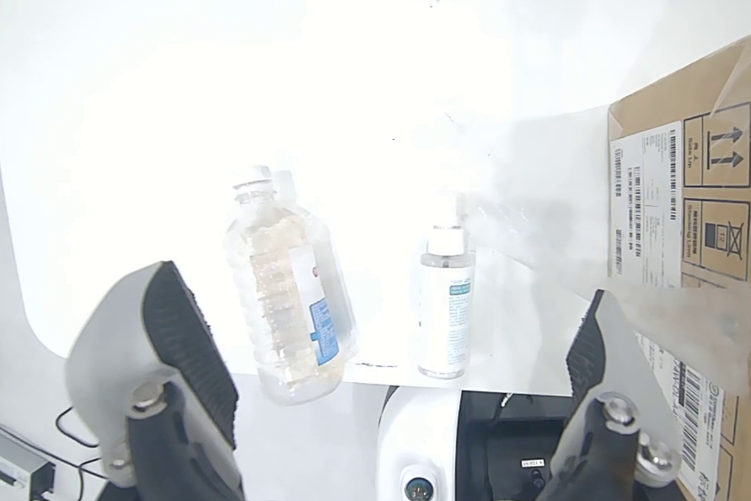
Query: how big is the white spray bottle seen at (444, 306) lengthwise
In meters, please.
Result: That's around 0.130 m.
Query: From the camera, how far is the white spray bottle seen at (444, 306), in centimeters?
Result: 29.8 cm.
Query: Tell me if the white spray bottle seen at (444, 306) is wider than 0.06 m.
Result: No.
